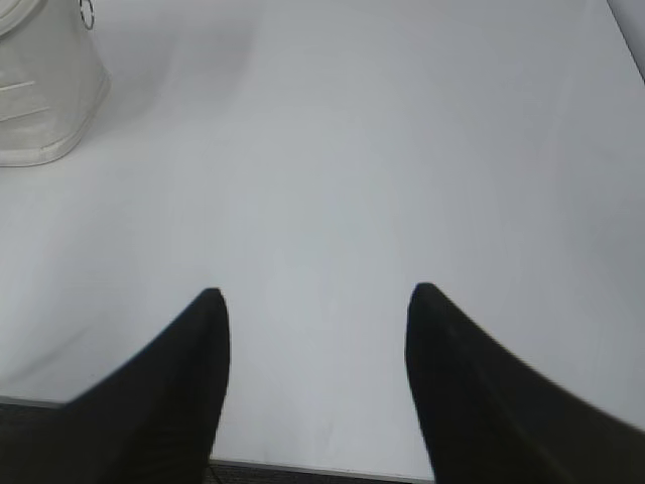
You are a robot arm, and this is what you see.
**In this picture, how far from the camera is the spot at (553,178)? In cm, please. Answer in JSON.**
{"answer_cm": 43.3}

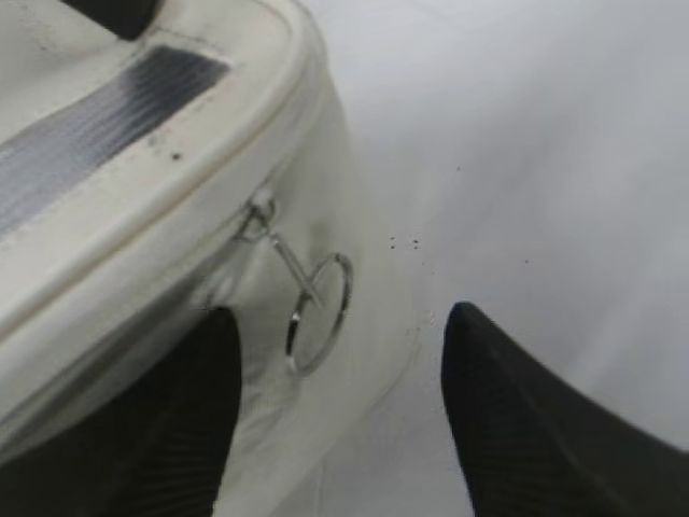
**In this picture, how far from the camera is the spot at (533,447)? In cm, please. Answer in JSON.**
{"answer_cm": 7.1}

